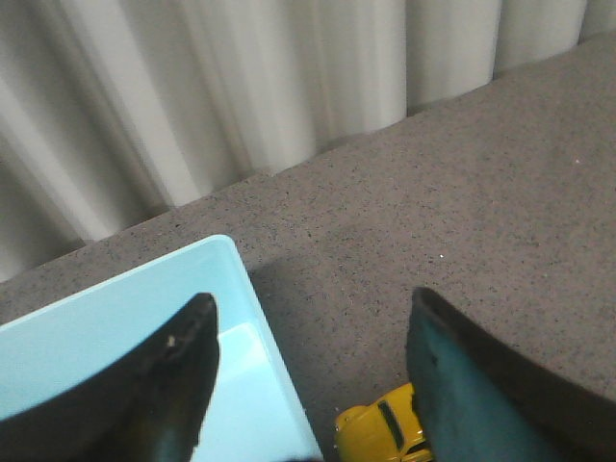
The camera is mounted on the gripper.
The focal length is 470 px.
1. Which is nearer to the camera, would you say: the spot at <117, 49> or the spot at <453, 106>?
spot at <117, 49>
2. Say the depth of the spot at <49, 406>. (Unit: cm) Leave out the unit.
6.4
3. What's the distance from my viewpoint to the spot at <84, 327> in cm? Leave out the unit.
33.2
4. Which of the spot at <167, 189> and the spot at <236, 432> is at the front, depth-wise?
spot at <236, 432>
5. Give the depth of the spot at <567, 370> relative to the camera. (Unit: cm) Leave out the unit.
33.6
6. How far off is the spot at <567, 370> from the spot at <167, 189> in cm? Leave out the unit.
39.5
